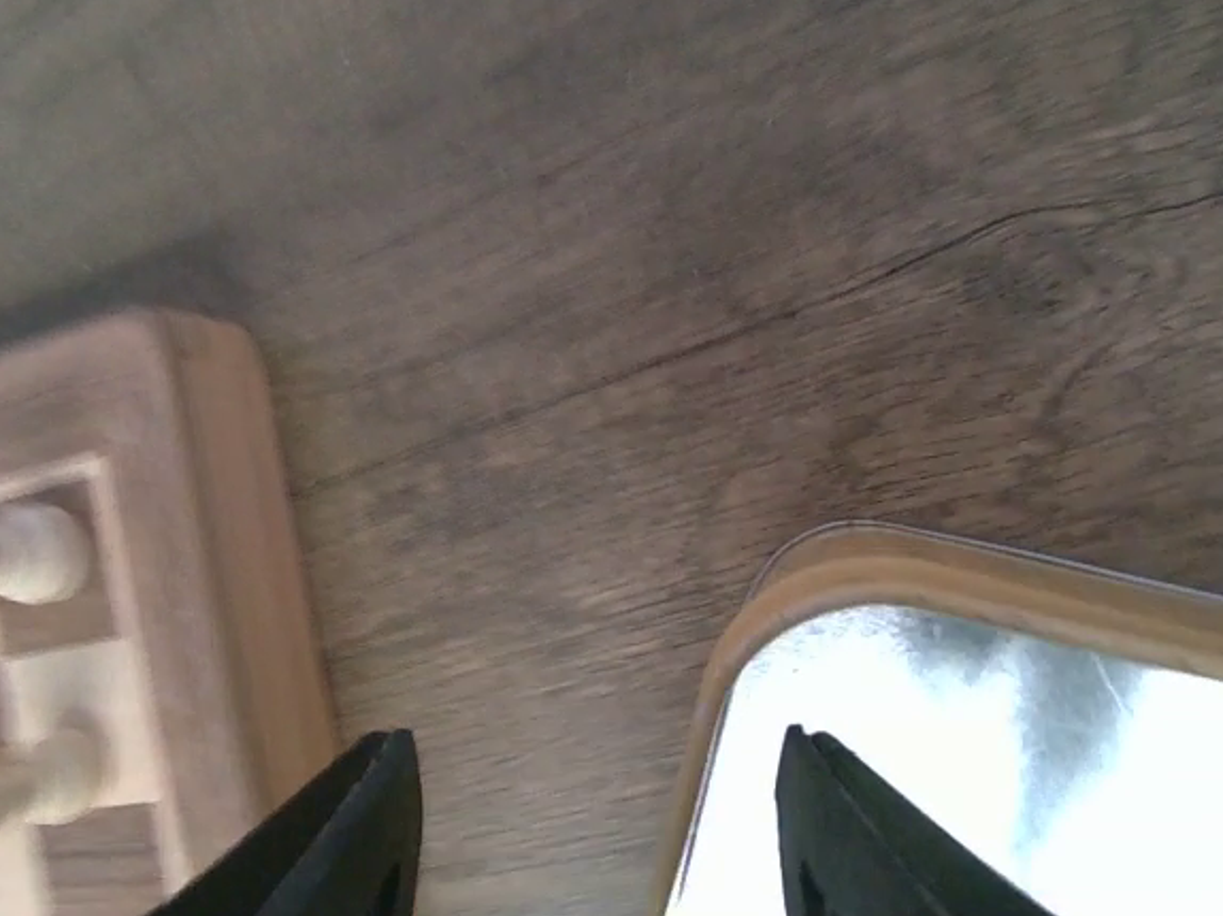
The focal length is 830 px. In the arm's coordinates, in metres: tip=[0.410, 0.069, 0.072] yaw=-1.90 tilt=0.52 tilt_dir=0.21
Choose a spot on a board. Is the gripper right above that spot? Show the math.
Board: at (126, 418)
Going straight down, the gripper lands at: (683, 679)
Offset right in the image ≈ -0.095 m
Offset up in the image ≈ 0.045 m
Image right, in the arm's axes = (cos(yaw), sin(yaw)) = (cos(-1.90), sin(-1.90)) = (-0.323, -0.946)
Image up, in the arm's axes = (-sin(yaw), cos(yaw)) = (0.946, -0.323)
Move = offset right · image right + offset up · image up = -0.095 · (-0.323, -0.946) + 0.045 · (0.946, -0.323) = (0.073, 0.075) m
New position = tip + move = (0.410, 0.069) + (0.073, 0.075) = (0.483, 0.144) m
Length of the move = √(0.073² + 0.075²) = 0.105 m
Lined up (within 0.02 m)? 0.105 ≥ 0.02, so no
